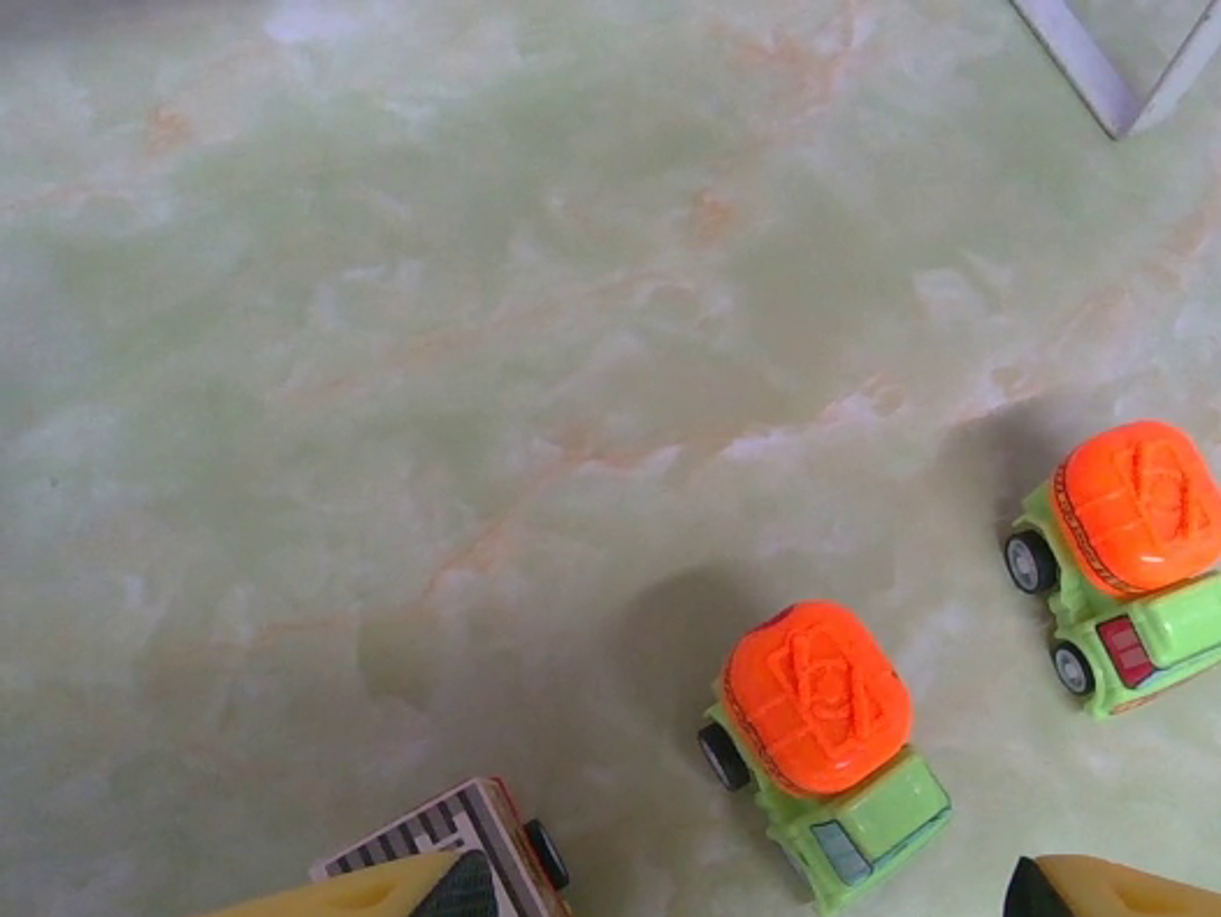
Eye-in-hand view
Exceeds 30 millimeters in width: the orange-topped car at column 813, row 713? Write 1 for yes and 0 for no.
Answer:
1
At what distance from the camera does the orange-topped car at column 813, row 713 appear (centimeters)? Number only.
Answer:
14.2
